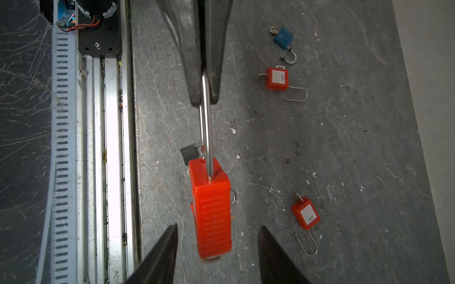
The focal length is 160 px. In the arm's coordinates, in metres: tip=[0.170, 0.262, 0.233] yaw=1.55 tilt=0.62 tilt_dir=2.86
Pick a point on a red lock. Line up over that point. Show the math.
Red lock: at (211, 204)
Where the gripper would land: (215, 233)
Error right in the picture ≈ -0.004 m
Error up in the picture ≈ 0.018 m
Picture right, in the arm's axes = (cos(yaw), sin(yaw)) = (cos(1.55), sin(1.55)) = (0.021, 1.000)
Picture up, in the arm's axes = (-sin(yaw), cos(yaw)) = (-1.000, 0.021)
Move = error right · picture right + error up · picture up = -0.004 · (0.021, 1.000) + 0.018 · (-1.000, 0.021) = (-0.018, -0.004) m
Goal = tip + move = (0.170, 0.262) + (-0.018, -0.004) = (0.152, 0.258) m
Length of the move = √((-0.018)² + (-0.004)²) = 0.018 m
Lined up already (within 0.02 m)? 0.018 < 0.02, so yes
